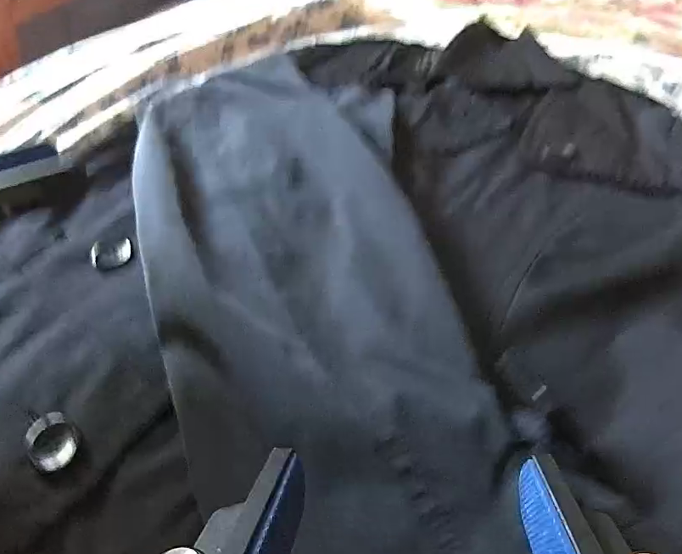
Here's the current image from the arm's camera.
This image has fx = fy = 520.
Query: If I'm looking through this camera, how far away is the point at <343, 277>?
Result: Depth: 22.5 centimetres.
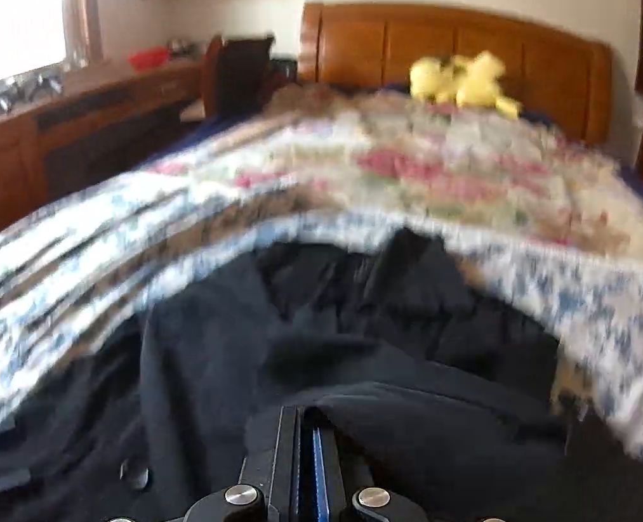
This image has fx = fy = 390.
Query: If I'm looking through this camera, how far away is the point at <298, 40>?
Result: Depth: 178.9 centimetres.
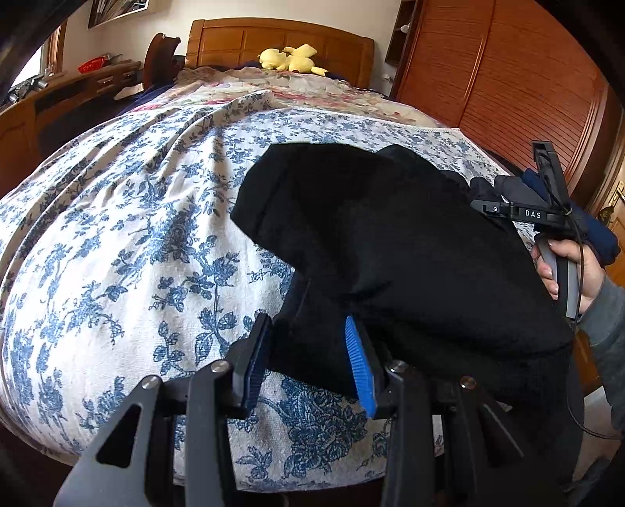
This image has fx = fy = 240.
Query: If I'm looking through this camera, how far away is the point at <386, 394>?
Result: Depth: 6.3 centimetres.
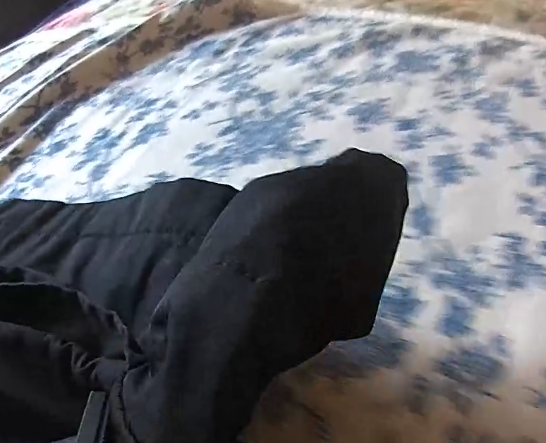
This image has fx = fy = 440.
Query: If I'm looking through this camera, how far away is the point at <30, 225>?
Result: Depth: 21.8 centimetres.
